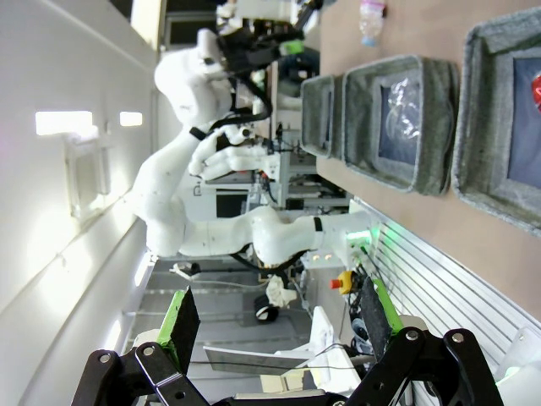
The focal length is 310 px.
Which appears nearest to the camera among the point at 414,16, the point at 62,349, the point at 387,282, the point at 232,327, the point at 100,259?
the point at 414,16

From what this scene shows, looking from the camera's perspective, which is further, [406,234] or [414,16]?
[406,234]

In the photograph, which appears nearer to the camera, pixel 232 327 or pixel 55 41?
pixel 55 41

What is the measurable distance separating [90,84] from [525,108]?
3.64m

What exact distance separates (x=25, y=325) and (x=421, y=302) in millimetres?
2199

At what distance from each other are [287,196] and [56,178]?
77.82 inches

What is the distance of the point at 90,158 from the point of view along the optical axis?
2.86 meters

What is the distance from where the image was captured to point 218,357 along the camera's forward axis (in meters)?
0.94

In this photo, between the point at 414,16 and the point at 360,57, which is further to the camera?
the point at 360,57

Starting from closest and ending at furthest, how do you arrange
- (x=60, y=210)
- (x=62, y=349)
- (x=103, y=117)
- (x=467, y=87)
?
1. (x=467, y=87)
2. (x=62, y=349)
3. (x=60, y=210)
4. (x=103, y=117)

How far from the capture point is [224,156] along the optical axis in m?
2.54

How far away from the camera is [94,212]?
9.480ft

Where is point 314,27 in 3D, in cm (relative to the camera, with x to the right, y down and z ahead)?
(25.9, -104.2, 153.8)

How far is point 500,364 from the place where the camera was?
16.04 inches

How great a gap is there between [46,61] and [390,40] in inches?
104.28

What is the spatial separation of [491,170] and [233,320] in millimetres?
4062

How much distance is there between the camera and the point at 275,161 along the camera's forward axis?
7.991 ft

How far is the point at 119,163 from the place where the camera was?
147.55 inches

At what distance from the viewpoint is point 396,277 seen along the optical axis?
2.725ft

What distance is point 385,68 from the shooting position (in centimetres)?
52.7

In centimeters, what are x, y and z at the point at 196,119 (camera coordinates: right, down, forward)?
(-16.6, -20.6, 67.1)

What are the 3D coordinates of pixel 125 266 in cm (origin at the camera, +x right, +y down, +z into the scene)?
(-188.5, 72.8, 371.2)

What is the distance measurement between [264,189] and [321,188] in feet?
1.83
